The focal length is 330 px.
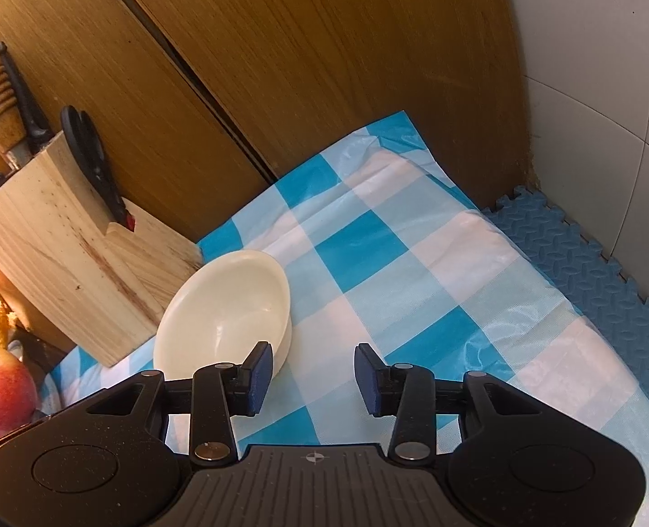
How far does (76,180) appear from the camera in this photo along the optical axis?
0.196 m

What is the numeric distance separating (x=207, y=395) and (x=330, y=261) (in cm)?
18.7

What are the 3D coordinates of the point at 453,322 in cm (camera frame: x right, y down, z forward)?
(7.6, 3.4, 18.8)

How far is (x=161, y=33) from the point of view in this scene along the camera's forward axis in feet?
0.673

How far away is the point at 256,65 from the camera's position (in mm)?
255

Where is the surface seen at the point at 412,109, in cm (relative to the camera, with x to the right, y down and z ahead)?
(9.9, -17.1, 34.1)

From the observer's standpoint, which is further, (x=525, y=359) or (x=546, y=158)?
(x=546, y=158)

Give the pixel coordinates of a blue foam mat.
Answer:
(588,257)

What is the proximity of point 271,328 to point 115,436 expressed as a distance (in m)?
0.181

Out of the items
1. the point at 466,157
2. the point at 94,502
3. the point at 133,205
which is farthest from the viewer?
the point at 466,157

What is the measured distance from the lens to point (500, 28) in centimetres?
30.1

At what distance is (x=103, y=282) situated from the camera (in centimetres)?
24.4

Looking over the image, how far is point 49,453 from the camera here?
41mm

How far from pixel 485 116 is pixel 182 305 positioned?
1.376 feet

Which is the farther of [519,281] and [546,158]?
[546,158]

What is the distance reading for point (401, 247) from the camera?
0.774 feet

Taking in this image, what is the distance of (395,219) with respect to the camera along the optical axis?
253 millimetres

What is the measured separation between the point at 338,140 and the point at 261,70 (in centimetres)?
11.1
